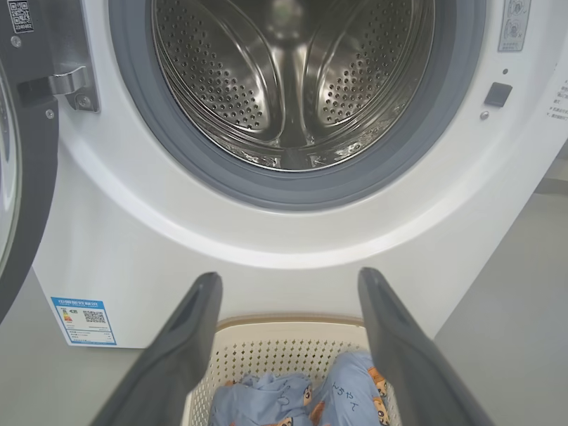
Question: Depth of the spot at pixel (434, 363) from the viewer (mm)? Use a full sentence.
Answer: The spot at pixel (434, 363) has a depth from the camera of 69 millimeters.

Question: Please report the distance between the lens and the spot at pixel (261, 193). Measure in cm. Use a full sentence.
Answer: From where the picture was taken, the spot at pixel (261, 193) is about 38.7 centimeters away.

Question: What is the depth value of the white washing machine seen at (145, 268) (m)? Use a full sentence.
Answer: The estimated depth of the white washing machine seen at (145, 268) from the camera is 0.418 meters.

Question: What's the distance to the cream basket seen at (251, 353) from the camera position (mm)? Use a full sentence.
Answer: Relative to the camera, the cream basket seen at (251, 353) sits at a depth of 481 millimeters.

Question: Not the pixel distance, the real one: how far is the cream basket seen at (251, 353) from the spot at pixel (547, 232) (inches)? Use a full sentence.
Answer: A straight line from the cream basket seen at (251, 353) to the spot at pixel (547, 232) would be 40.8 inches long.

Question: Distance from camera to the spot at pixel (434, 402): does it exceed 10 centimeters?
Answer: nope

